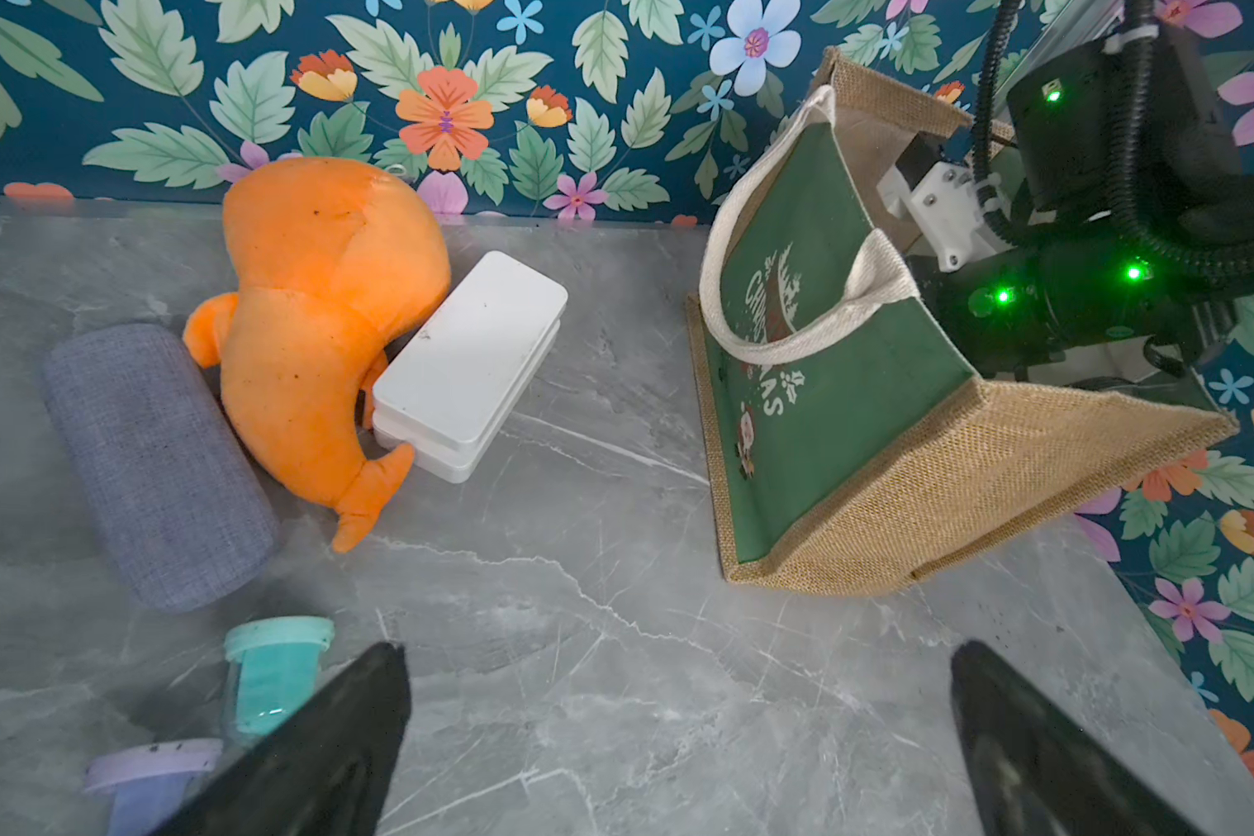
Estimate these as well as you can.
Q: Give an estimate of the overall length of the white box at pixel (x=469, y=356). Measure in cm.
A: Somewhere around 13.7 cm.
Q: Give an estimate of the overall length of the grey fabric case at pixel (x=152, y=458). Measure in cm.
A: Somewhere around 15.4 cm.
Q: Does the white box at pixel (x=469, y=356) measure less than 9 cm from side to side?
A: yes
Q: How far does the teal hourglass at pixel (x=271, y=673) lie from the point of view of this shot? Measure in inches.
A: That's 10.0 in.
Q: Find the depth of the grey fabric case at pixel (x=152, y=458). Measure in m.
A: Approximately 0.271 m.
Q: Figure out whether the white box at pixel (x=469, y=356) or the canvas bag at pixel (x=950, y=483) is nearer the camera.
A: The canvas bag, it seems.
